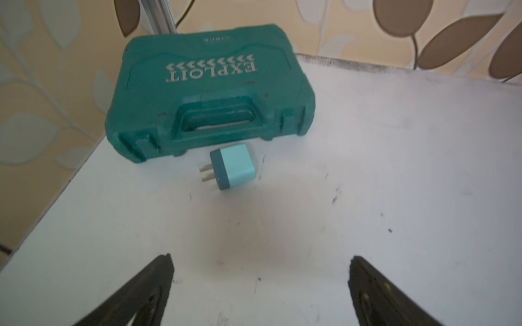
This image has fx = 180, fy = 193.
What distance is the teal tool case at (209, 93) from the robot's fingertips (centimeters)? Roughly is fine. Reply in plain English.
The separation between the fingertips and the teal tool case at (209, 93) measures 19 cm.
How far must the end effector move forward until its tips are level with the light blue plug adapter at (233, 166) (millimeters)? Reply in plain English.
Depth-wise, along the approach, the light blue plug adapter at (233, 166) lies in front of the fingers by 115 mm.
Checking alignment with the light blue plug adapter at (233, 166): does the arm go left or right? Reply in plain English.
To center on the light blue plug adapter at (233, 166), the arm must translate left.
